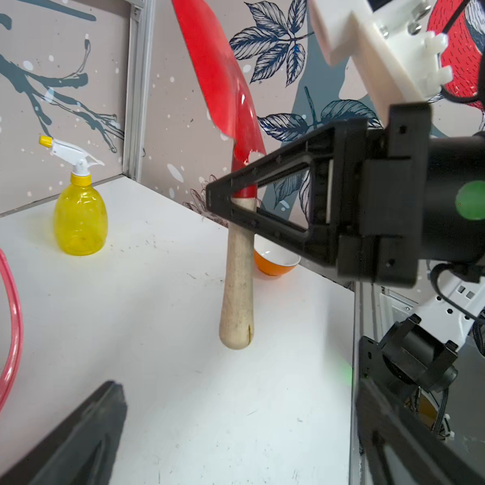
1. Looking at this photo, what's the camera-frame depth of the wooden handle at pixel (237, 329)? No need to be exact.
0.16 m.
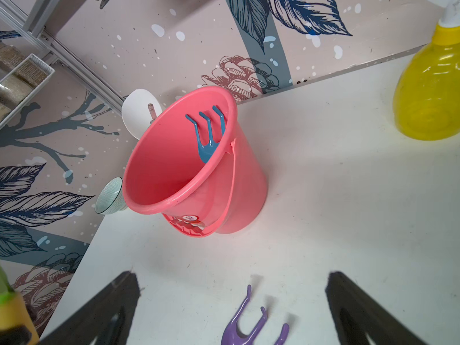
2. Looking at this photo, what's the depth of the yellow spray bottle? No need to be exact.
0.23 m.
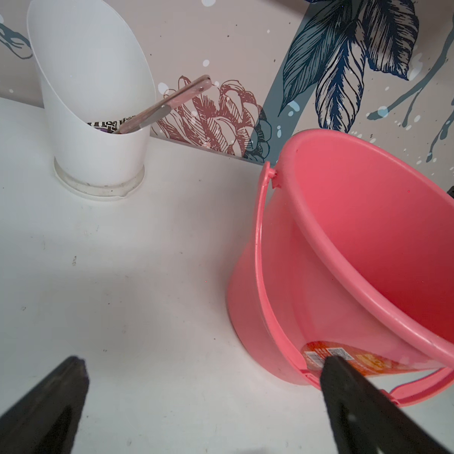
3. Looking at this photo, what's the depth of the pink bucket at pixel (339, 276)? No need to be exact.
0.14 m.
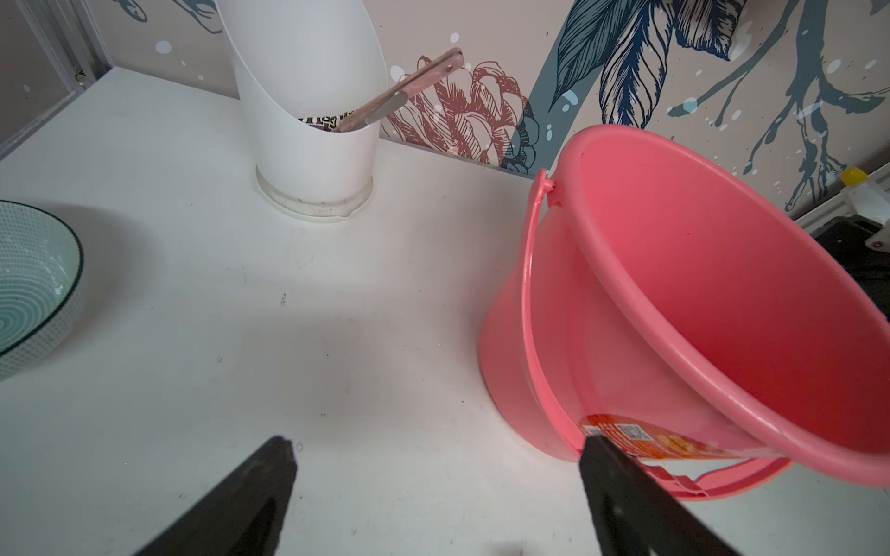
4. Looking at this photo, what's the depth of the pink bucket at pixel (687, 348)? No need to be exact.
0.11 m.
